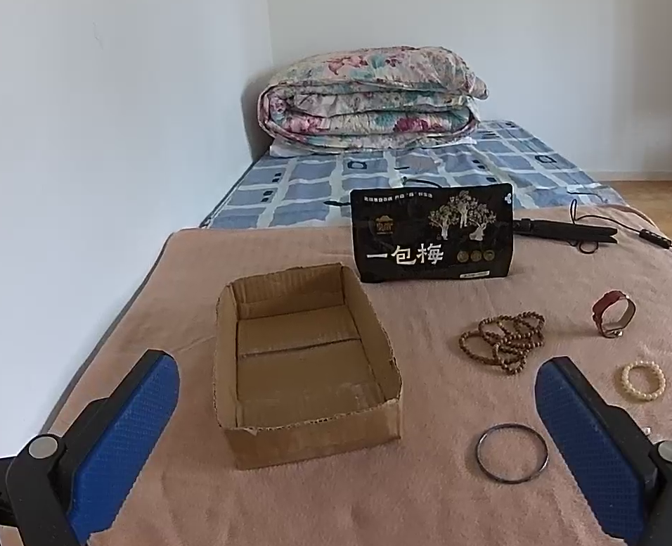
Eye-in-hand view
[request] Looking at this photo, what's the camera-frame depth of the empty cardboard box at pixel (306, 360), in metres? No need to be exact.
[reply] 0.51 m
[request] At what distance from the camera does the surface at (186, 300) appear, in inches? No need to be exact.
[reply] 25 in
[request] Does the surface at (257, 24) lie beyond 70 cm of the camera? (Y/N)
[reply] Y
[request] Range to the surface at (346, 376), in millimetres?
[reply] 481 mm
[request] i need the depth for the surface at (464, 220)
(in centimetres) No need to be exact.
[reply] 60 cm
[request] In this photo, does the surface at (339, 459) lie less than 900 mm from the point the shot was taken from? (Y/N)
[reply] Y
